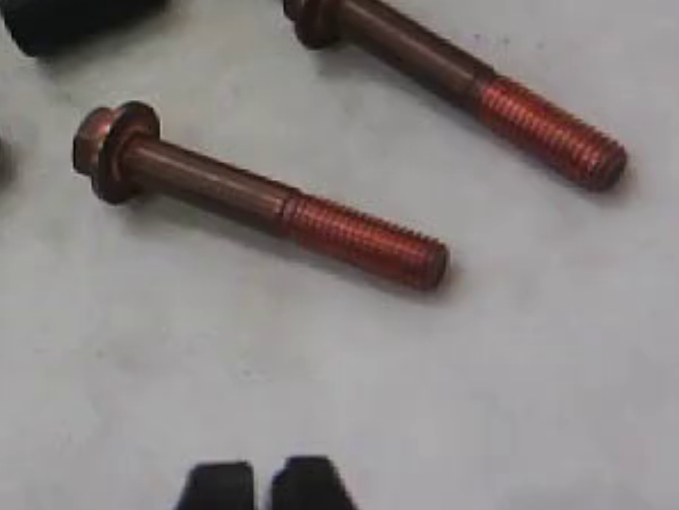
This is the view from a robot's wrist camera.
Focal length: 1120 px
Of the point at column 213, row 85 and the point at column 668, row 440, which one is farther from the camera?
(1) the point at column 668, row 440
(2) the point at column 213, row 85
2
Of the point at column 344, row 8 and the point at column 394, row 481, which one is farther from the camera?
(1) the point at column 394, row 481
(2) the point at column 344, row 8
2
From the point at column 394, row 481, how far is the point at column 643, row 83?
(1) 0.056 meters
(2) 0.081 meters
2
Tell me the distance between the point at column 344, row 8 and the point at column 526, row 227.
(1) 0.054 meters
(2) 0.028 meters
(3) 0.106 meters
(4) 0.014 meters
1
What distance is the point at column 501, row 197 from the camera at?
(1) 0.127 meters
(2) 0.085 meters
(3) 0.191 meters
3
What's the camera's distance to the point at column 526, row 227?
(1) 0.427 meters
(2) 0.283 meters
(3) 0.187 meters
3
Tell me how far into the scene the point at column 643, row 83 sits, measured from the camera.
(1) 0.119 meters
(2) 0.532 meters
(3) 0.196 meters
(4) 0.323 meters
3
